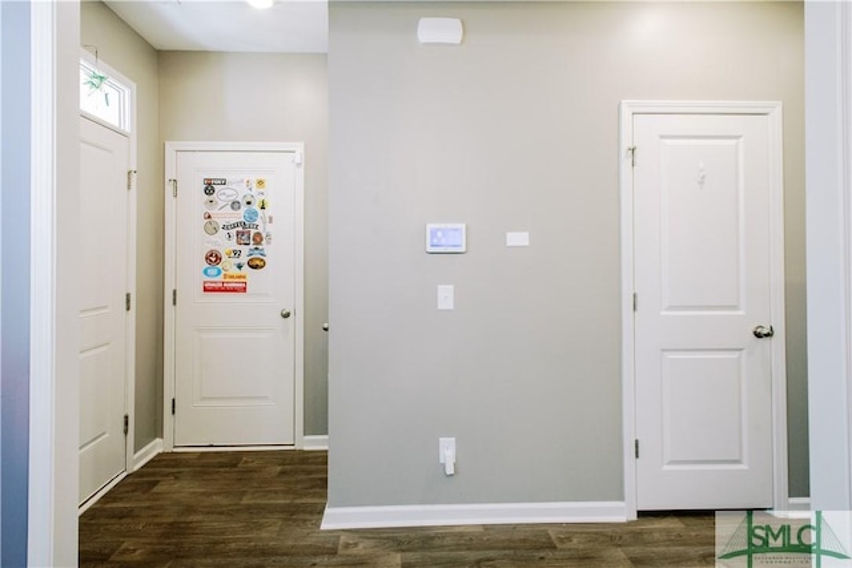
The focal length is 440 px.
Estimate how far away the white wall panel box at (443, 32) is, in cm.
220.5
